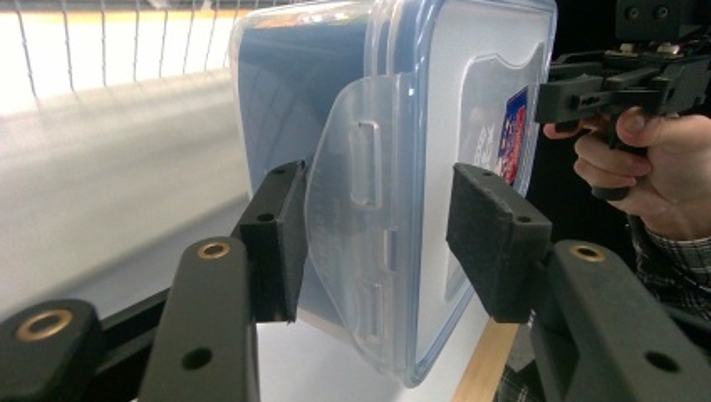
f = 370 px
* **the spot at (455, 36)-to-spot at (91, 111) depth gap:** 17.2 cm
* **range to the spot at (311, 330):** 28.4 cm
* **viewer distance to the spot at (609, 129):** 26.7 cm
* **the spot at (242, 54) depth from viewpoint:** 14.7 cm
* **the spot at (679, 166) depth from viewpoint:** 24.5 cm
* **the spot at (143, 201) depth from viewpoint:** 26.7 cm
* **est. distance the spot at (311, 330) to the spot at (679, 166):** 28.7 cm
